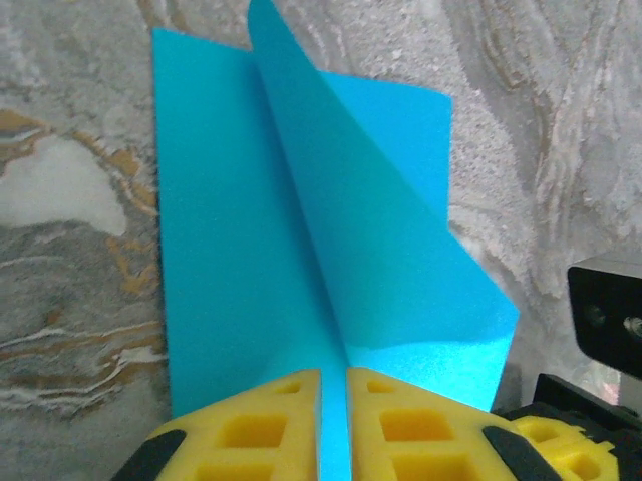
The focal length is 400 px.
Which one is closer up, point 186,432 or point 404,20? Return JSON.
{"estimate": "point 186,432"}

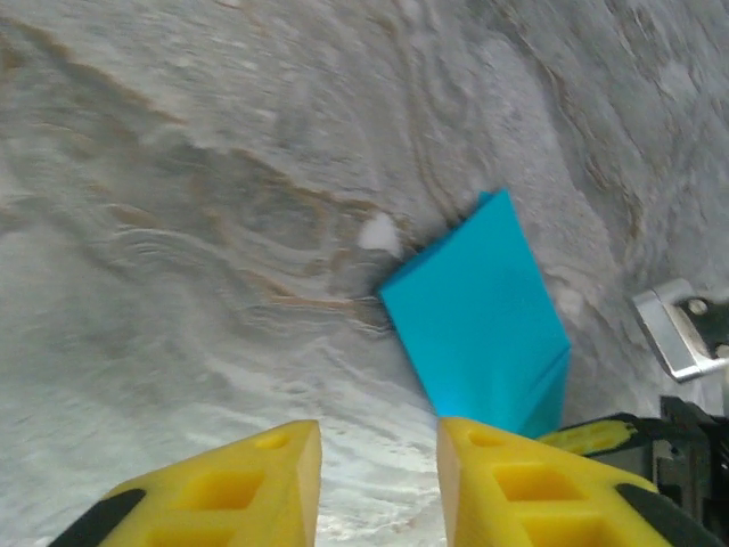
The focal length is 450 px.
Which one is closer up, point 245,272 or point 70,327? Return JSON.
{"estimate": "point 70,327"}

